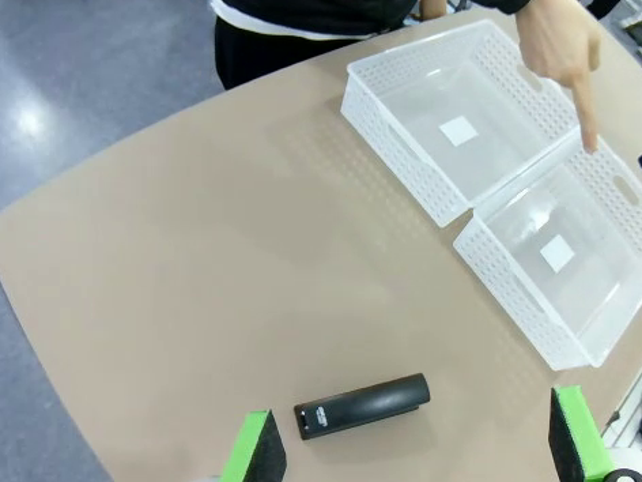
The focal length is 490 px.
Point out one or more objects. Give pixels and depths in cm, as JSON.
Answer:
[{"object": "stapler", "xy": [361, 406], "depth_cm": 40.6}]

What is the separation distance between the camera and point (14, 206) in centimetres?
45.1

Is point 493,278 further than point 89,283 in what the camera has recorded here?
Yes

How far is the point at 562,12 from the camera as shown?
0.397 metres

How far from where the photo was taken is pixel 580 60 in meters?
0.411

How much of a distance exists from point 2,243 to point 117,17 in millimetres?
1729

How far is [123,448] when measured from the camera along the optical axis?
1.256 feet

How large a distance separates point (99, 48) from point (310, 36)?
1356mm

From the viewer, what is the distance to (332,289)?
0.496 metres

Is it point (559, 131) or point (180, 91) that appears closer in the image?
point (559, 131)

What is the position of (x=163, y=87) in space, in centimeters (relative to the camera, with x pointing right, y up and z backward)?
(-57.6, 55.7, -168.2)

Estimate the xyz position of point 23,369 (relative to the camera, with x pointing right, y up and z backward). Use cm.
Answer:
(-83.2, -33.8, -116.6)

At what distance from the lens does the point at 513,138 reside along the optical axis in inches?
25.88

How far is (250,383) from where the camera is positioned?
1.430ft

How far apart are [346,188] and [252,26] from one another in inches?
14.04

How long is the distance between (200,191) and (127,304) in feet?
0.464

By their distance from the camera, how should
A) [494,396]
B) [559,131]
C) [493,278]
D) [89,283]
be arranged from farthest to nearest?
[559,131], [493,278], [494,396], [89,283]

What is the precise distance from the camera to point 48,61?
1621mm
